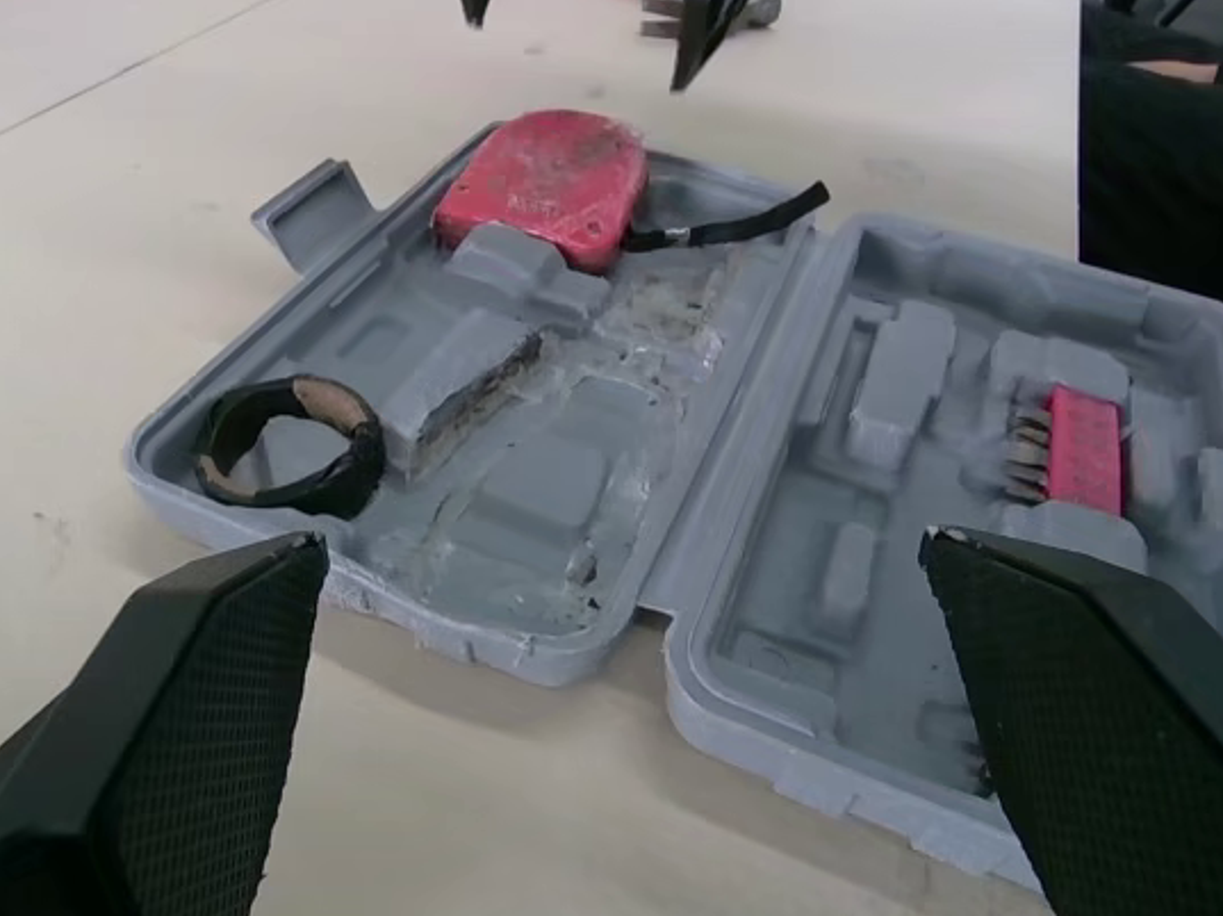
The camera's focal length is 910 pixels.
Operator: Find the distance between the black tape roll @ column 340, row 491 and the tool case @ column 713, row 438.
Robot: 9.0 cm
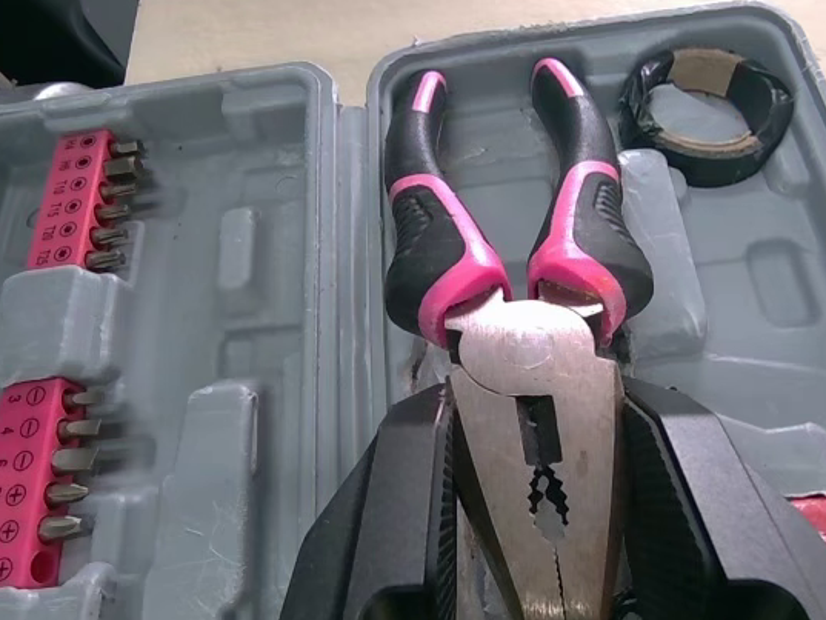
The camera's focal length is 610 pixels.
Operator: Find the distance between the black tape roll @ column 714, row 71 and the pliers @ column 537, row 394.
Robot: 13.6 cm
